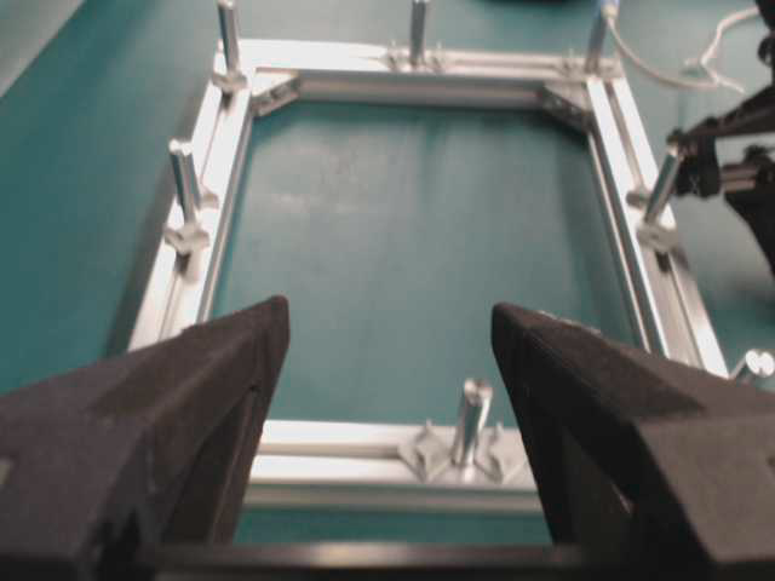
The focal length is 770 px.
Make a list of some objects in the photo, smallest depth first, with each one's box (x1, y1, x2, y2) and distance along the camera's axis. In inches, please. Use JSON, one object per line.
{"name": "silver metal peg", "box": [452, 379, 493, 467], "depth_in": 12.3}
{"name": "silver metal peg", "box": [731, 350, 775, 385], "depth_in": 12.9}
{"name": "silver metal frame", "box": [130, 0, 728, 512], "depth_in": 13.9}
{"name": "silver metal peg", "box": [165, 139, 209, 255], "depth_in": 17.2}
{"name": "silver metal peg", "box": [643, 146, 684, 225], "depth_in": 17.5}
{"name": "silver metal peg", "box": [213, 0, 246, 92], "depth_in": 21.5}
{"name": "silver metal peg", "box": [585, 10, 608, 74], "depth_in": 21.7}
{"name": "silver metal peg", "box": [409, 0, 430, 67], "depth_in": 21.7}

